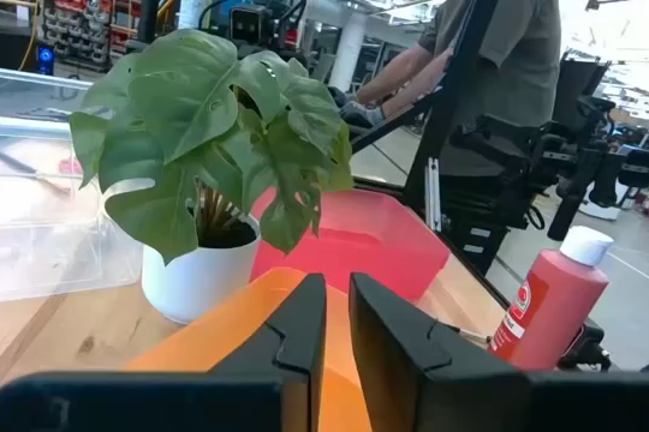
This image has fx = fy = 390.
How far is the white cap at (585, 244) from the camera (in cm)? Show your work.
Actual size ≈ 2.6 cm
Opposite edges: (578, 260), (593, 230)
Size in the image = √((593 - 578)² + (260 - 230)²) = 34 px
Depth = focal length × actual size / size in the image = 390 × 2.6 / 34 = 29.8 cm
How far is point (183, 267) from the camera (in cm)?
29.3
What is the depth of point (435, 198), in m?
0.744
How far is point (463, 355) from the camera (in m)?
0.062
